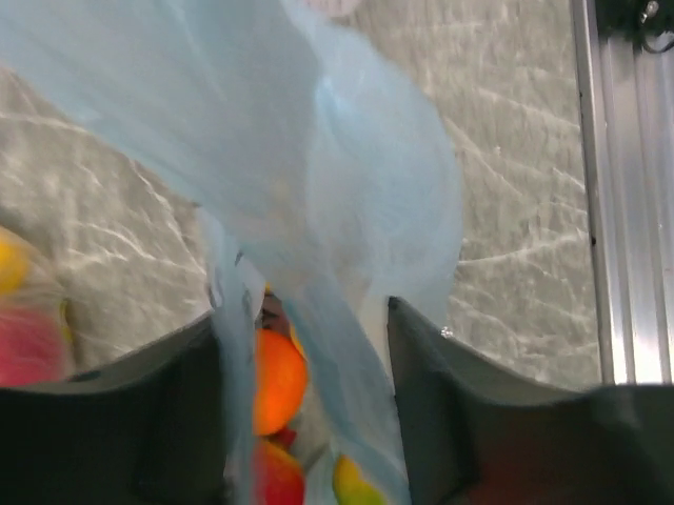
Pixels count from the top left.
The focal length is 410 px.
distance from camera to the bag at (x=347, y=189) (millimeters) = 337
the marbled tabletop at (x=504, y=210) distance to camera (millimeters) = 344
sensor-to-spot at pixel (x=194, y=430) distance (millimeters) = 94
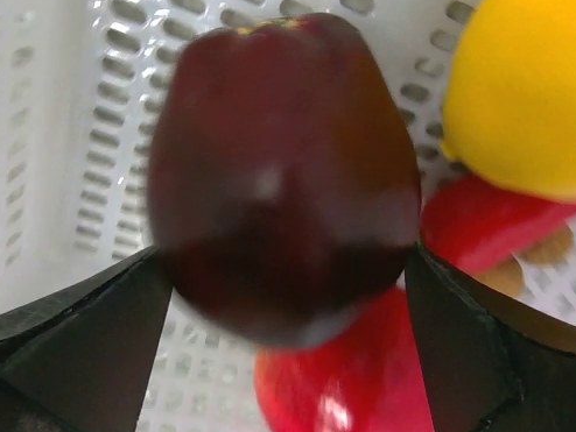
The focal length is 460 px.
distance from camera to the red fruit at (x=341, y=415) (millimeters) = 147
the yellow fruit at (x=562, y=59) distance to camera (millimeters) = 95
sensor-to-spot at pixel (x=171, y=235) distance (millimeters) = 121
